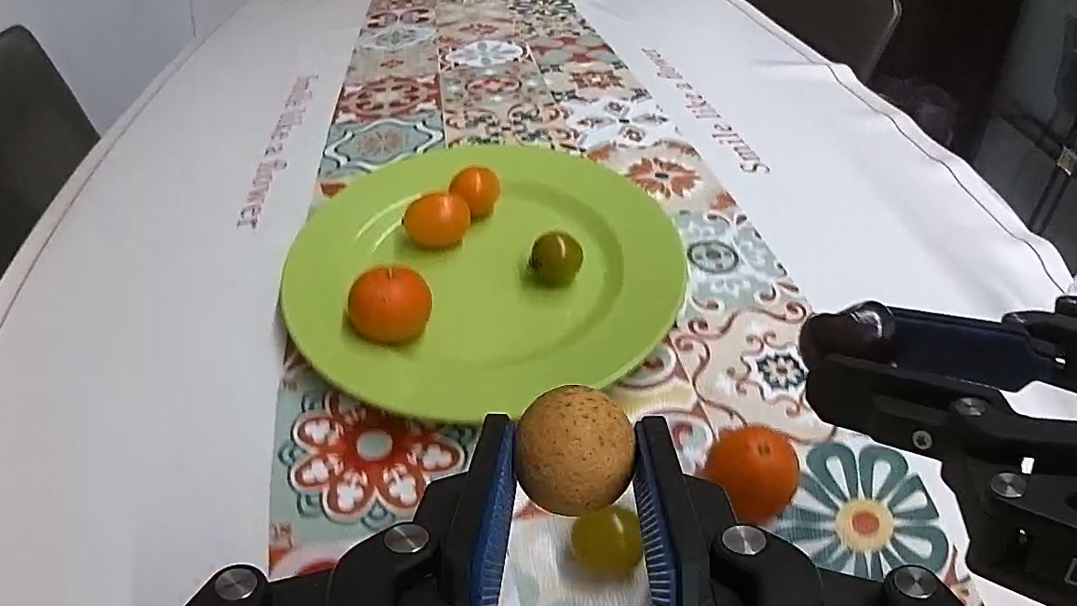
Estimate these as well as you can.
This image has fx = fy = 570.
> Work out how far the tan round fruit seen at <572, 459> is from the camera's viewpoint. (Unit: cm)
10.6 cm.
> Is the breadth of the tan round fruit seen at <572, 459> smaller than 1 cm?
Nope.
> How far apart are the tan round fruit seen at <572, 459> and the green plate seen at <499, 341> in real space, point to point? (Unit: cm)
17.6 cm.
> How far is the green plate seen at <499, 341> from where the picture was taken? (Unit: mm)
278 mm.
